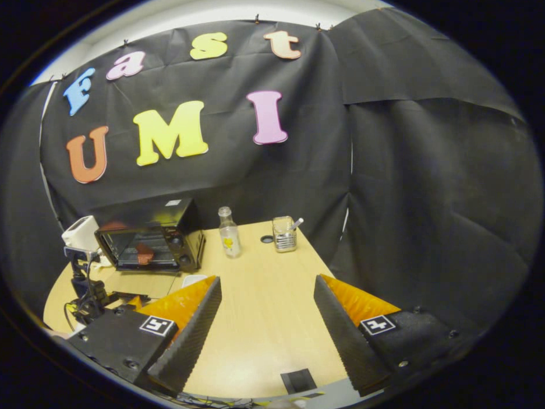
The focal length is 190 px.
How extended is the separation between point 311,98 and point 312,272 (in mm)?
906

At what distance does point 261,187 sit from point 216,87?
62.3 centimetres

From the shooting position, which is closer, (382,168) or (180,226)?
(180,226)

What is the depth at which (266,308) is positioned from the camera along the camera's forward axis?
1.256ft

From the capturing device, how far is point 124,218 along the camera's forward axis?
502 millimetres

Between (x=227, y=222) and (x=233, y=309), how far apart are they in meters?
0.293

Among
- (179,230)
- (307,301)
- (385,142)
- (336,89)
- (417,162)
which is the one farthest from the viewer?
(336,89)

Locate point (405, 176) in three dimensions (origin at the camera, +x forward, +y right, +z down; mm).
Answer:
(622, 563, -138)

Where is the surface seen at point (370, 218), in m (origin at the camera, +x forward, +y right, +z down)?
(0.891, 0.530, 0.080)

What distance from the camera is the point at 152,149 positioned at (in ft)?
2.307

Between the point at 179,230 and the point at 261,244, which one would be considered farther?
the point at 261,244

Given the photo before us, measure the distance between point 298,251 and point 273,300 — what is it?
23.1 centimetres

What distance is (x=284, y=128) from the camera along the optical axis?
82.4cm

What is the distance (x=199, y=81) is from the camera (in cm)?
65.1

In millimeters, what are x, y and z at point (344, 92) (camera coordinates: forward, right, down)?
(786, 407, -705)

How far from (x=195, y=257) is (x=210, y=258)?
7.9 cm

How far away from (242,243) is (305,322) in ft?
1.372

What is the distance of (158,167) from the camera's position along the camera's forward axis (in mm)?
735

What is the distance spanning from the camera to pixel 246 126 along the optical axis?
780mm

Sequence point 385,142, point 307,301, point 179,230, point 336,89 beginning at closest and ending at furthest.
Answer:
1. point 307,301
2. point 179,230
3. point 385,142
4. point 336,89

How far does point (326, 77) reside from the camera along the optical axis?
0.760 metres

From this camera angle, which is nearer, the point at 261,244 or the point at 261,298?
the point at 261,298

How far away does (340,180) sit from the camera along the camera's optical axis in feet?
3.272
